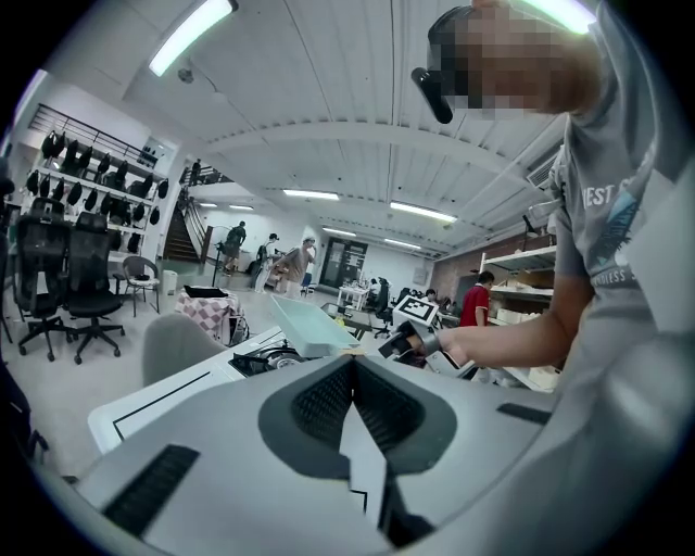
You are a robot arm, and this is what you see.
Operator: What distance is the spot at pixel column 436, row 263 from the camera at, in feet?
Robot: Roughly 17.0 ft.
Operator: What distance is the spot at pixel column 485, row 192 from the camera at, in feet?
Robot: Roughly 6.7 ft.
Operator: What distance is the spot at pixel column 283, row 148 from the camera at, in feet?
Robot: Roughly 7.2 ft.
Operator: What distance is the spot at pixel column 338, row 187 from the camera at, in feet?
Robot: Roughly 11.1 ft.
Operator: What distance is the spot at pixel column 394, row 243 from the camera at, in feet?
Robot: Roughly 16.0 ft.
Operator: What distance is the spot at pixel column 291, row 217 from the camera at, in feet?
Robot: Roughly 15.3 ft.
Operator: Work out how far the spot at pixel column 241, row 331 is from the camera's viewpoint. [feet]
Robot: Around 5.5 ft.
